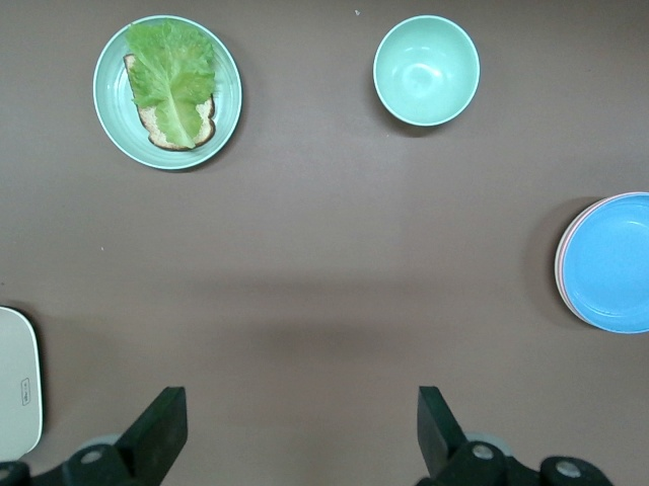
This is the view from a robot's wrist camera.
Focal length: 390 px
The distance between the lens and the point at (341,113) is 55.0 centimetres.
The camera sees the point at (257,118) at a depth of 55.1 centimetres.
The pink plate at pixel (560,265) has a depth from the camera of 54.7 centimetres.
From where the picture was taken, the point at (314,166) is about 55.8 centimetres away.
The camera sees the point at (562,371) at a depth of 59.4 centimetres.
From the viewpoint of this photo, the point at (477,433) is 60.1 centimetres away.
